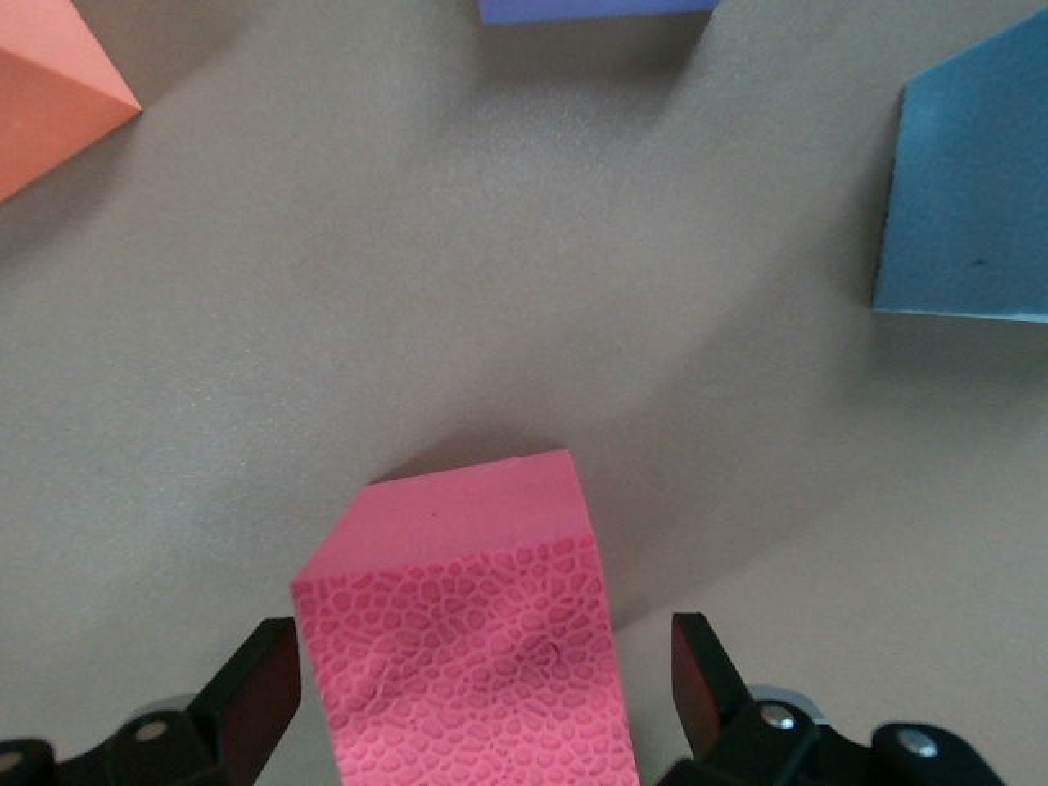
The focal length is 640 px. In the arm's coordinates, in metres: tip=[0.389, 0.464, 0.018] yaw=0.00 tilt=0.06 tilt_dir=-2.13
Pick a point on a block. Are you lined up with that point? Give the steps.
Block: at (452, 605)
Where the gripper would land: (486, 626)
Gap right in the picture ≈ -0.003 m
Gap up in the picture ≈ 0.027 m
Picture right, in the arm's axes = (cos(yaw), sin(yaw)) = (cos(0.00), sin(0.00)) = (1.000, 0.000)
Picture up, in the arm's axes = (-sin(yaw), cos(yaw)) = (0.000, 1.000)
Move = gap right × picture right + gap up × picture up = -0.003 × (1.000, 0.000) + 0.027 × (0.000, 1.000) = (-0.003, 0.027) m
Goal = tip + move = (0.389, 0.464) + (-0.003, 0.027) = (0.386, 0.491) m
Length of the move = √((-0.003)² + 0.027²) = 0.027 m
Lined up (within 0.02 m)? 0.027 ≥ 0.02, so no
